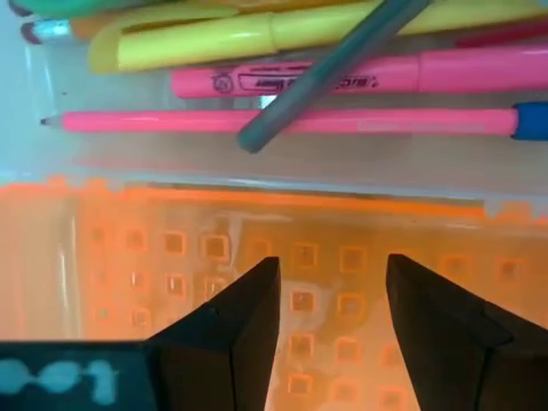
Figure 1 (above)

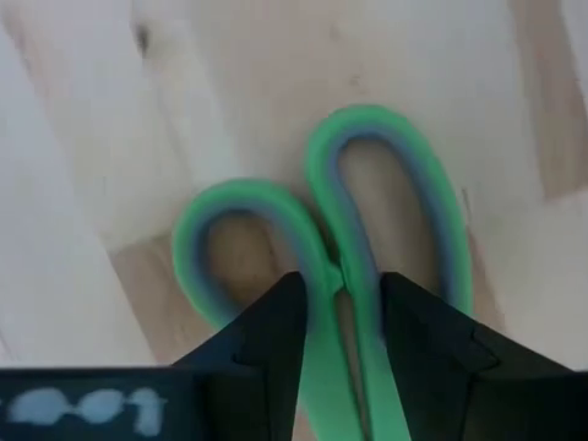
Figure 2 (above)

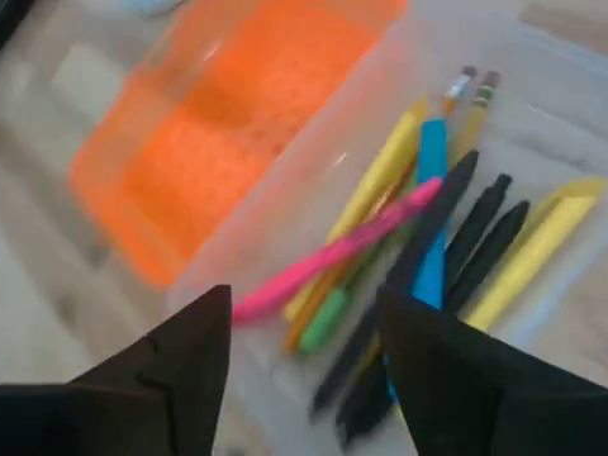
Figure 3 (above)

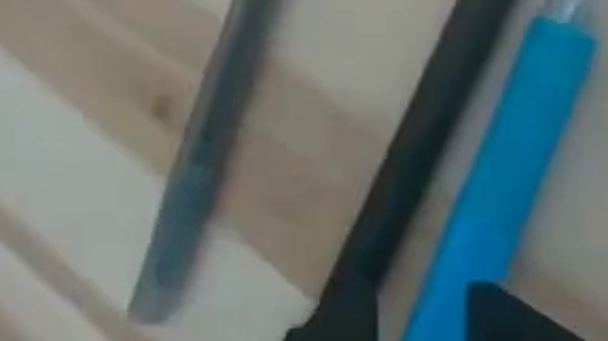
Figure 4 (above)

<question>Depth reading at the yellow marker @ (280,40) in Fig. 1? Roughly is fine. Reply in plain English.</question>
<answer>I'd estimate 100 mm.</answer>
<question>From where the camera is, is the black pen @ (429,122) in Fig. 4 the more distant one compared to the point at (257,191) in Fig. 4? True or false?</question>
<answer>False.</answer>
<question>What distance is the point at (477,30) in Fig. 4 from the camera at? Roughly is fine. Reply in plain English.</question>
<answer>Roughly 131 mm from the viewpoint.</answer>
